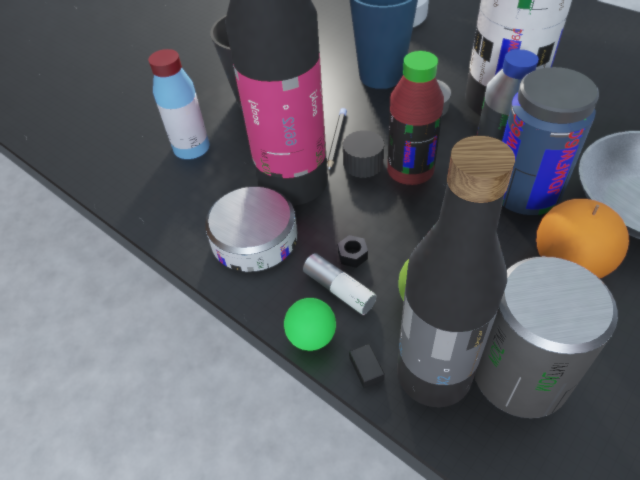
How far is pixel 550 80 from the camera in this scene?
18.41 inches

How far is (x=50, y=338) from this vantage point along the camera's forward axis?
138.2 cm

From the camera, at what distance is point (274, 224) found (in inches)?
19.95

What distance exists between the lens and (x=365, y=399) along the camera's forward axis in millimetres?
431

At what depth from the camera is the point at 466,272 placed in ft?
0.995

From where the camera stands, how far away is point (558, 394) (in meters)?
0.379

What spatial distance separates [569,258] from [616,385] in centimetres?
10.4

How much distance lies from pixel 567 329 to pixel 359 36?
435mm

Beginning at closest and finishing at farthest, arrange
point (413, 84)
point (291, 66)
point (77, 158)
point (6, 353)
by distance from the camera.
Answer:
point (291, 66)
point (413, 84)
point (77, 158)
point (6, 353)

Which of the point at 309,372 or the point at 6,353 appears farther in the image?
the point at 6,353

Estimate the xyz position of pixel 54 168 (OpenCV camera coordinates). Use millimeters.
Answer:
(-304, -82, 628)

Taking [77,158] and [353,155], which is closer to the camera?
[353,155]

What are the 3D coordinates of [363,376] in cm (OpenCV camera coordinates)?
(3.4, 10.7, 43.0)

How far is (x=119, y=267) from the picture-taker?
1.514m

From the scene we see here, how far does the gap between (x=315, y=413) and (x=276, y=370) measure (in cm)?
14.1

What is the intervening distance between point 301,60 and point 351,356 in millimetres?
244

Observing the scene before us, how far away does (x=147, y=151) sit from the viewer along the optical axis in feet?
2.091
